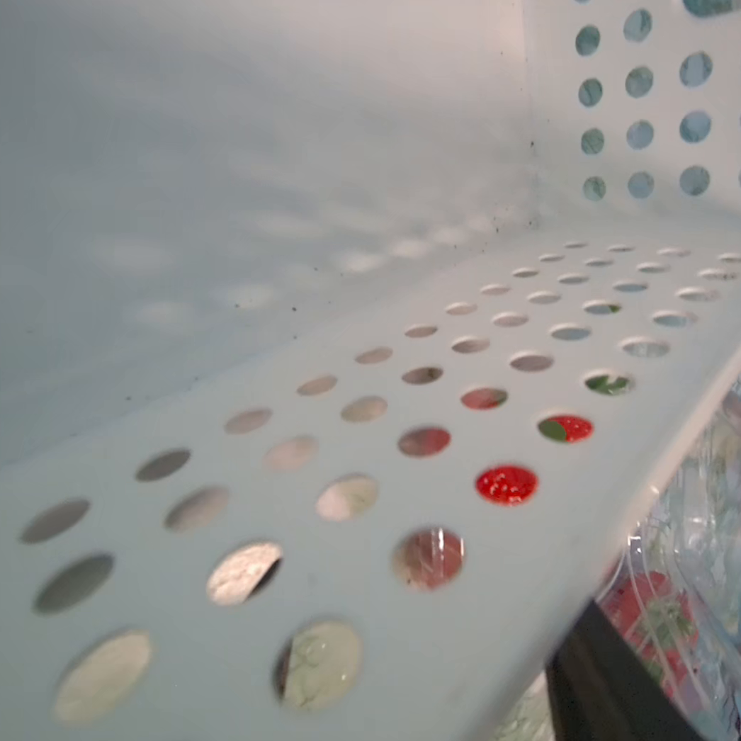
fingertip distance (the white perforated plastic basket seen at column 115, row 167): 9.5 centimetres
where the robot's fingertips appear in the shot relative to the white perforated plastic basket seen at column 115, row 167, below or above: below
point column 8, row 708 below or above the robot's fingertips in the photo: below
